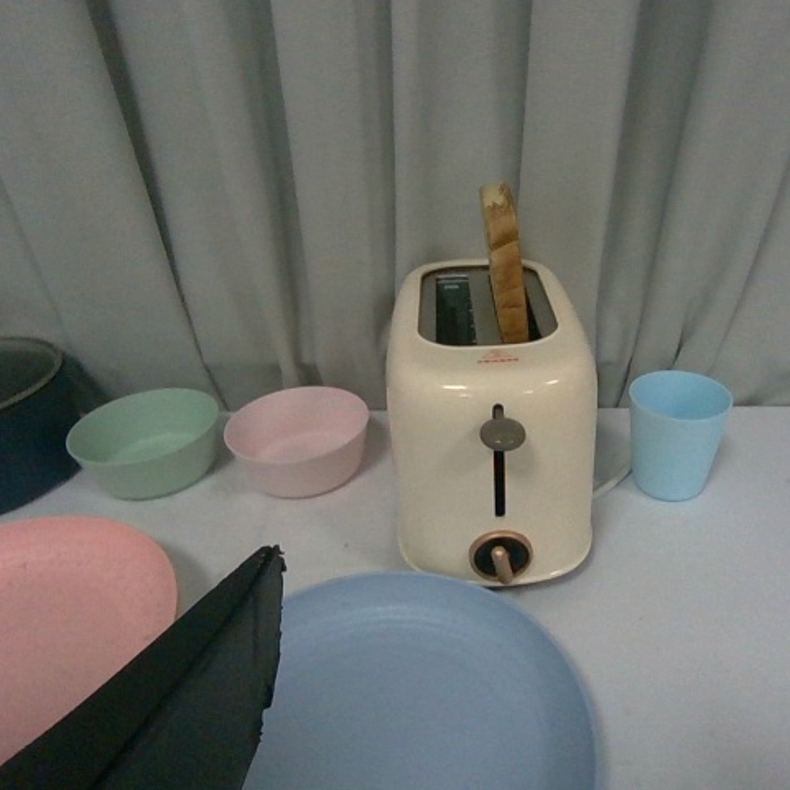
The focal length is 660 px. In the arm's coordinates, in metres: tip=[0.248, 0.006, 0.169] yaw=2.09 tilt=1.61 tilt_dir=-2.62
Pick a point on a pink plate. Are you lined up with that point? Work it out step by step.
Pink plate: pixel (45, 634)
Going straight down, the gripper lands: below the image
Error right in the image ≈ -0.284 m
Error up in the image ≈ 0.214 m
Image right, in the arm's axes = (cos(yaw), sin(yaw)) = (cos(2.09), sin(2.09)) = (-0.496, 0.868)
Image up, in the arm's axes = (-sin(yaw), cos(yaw)) = (-0.868, -0.496)
Move = error right · image right + error up · image up = -0.284 · (-0.496, 0.868) + 0.214 · (-0.868, -0.496) = (-0.045, -0.353) m
Target = tip + move = (0.248, 0.006) + (-0.045, -0.353) = (0.203, -0.347) m
Distance to move = √((-0.045)² + (-0.353)²) = 0.356 m
Lined up (within 0.02 m)? 0.356 ≥ 0.02, so no
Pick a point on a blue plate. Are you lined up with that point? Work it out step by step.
Blue plate: pixel (420, 682)
Going straight down, the gripper lands: below the image
Error right in the image ≈ -0.044 m
Error up in the image ≈ 0.176 m
Image right, in the arm's axes = (cos(yaw), sin(yaw)) = (cos(2.09), sin(2.09)) = (-0.496, 0.868)
Image up, in the arm's axes = (-sin(yaw), cos(yaw)) = (-0.868, -0.496)
Move = error right · image right + error up · image up = -0.044 · (-0.496, 0.868) + 0.176 · (-0.868, -0.496) = (-0.131, -0.125) m
Target = tip + move = (0.248, 0.006) + (-0.131, -0.125) = (0.117, -0.119) m
Distance to move = √((-0.131)² + (-0.125)²) = 0.181 m
Lined up (within 0.02 m)? 0.181 ≥ 0.02, so no
